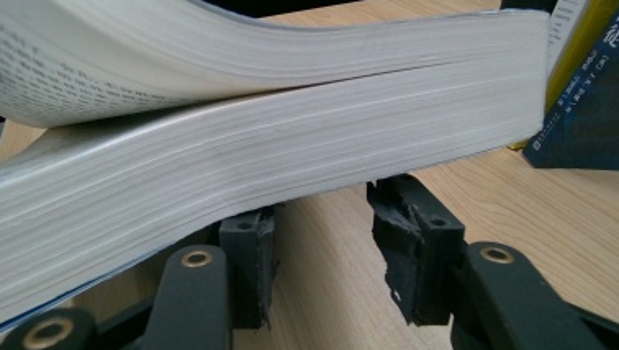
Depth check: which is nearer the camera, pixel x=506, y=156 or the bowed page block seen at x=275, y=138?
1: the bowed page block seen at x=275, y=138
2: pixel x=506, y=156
1

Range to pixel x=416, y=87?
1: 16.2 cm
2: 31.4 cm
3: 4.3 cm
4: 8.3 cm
4

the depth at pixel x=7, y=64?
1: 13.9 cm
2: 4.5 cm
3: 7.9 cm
3

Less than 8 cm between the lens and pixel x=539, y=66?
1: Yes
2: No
2

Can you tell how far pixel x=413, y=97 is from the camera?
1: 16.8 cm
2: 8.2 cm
2

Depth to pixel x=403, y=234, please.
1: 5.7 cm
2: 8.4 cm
2

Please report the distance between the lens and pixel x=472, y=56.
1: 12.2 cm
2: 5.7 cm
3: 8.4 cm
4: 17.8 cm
3

